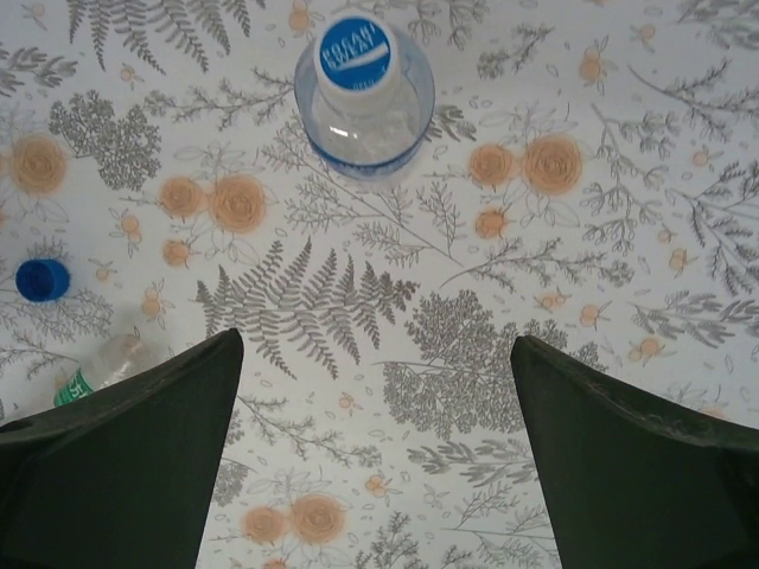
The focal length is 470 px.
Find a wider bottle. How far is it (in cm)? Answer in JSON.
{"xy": [125, 356], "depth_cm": 31.8}
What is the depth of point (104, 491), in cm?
7.6
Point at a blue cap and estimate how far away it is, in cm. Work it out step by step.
Pixel: (43, 279)
Edge pixels: (41, 260), (44, 300)
Span in the image = sqrt((44 - 41)^2 + (300 - 260)^2) = 40 px
Physical span ≈ 2.9 cm
Distance from the camera = focal length * physical span / span in the image = 470 * 2.9 / 40 = 34.1 cm
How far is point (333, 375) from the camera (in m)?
0.334
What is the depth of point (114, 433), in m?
0.078
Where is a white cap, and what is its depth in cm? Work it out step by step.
Pixel: (357, 64)
Edge pixels: (314, 64), (399, 64)
Span in the image = 399 - 314 = 85 px
Physical span ≈ 2.9 cm
Distance from the camera = focal length * physical span / span in the image = 470 * 2.9 / 85 = 16.0 cm
